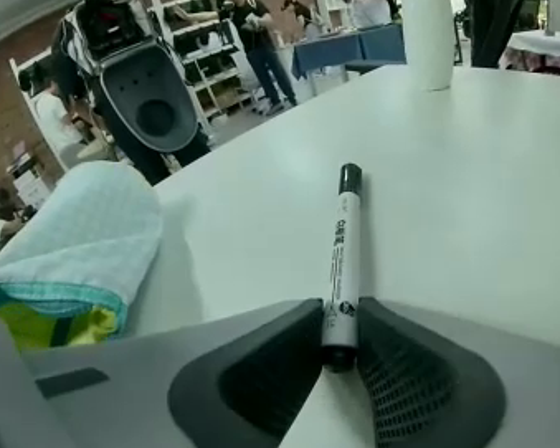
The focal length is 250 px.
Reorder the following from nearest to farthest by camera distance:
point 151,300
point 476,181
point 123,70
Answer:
1. point 476,181
2. point 151,300
3. point 123,70

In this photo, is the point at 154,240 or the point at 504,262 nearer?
the point at 504,262

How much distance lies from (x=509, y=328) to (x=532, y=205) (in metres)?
0.088

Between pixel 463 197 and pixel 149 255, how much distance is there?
24.6 centimetres

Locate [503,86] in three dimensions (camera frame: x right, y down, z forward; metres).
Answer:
(0.307, -0.186, 0.227)

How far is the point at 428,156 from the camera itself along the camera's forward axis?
0.607ft

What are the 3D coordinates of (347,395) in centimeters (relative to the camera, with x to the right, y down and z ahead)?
(2.5, 7.4, 9.6)

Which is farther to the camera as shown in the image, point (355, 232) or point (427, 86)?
point (427, 86)

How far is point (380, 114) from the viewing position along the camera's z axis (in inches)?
10.87

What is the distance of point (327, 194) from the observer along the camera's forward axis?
0.654ft

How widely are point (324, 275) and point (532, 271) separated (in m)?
0.114

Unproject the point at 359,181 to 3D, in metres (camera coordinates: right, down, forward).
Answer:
(0.058, -0.031, 0.177)

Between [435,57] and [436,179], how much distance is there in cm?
23.1

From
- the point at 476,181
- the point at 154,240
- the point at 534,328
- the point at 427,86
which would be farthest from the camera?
the point at 427,86

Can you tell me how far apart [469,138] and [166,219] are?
31.8cm

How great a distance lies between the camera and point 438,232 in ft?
0.430

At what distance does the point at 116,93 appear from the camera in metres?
0.837

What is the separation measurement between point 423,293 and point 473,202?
0.076 m

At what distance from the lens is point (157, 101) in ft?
3.145

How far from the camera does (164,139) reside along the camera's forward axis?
99.0 cm

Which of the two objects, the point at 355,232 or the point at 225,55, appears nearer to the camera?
the point at 355,232

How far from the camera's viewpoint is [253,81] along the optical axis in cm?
343.6

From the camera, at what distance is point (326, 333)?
0.363 feet
